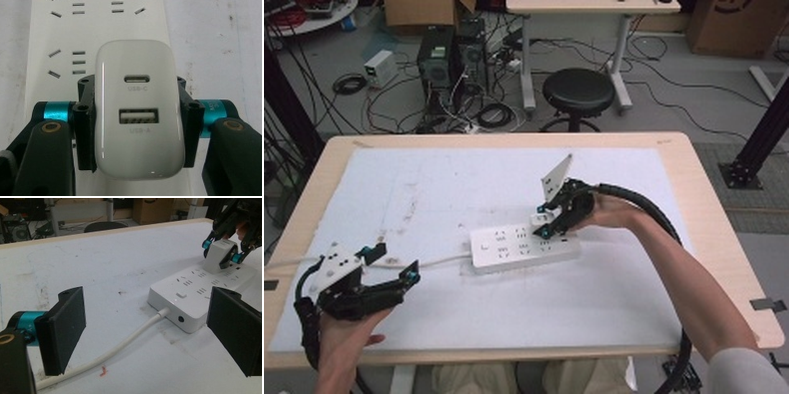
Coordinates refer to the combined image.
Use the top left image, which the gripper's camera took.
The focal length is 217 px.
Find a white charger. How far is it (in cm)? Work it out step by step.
Position in the image: (137, 109)
Opposite edges: (139, 40), (139, 179)
Apparent size = 179 - 40 = 139 px
Actual size: about 5.9 cm
Depth = focal length * actual size / apparent size = 217 * 5.9 / 139 = 9.2 cm
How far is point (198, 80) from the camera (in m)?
0.16
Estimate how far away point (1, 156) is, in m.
0.07
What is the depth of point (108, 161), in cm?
7.9
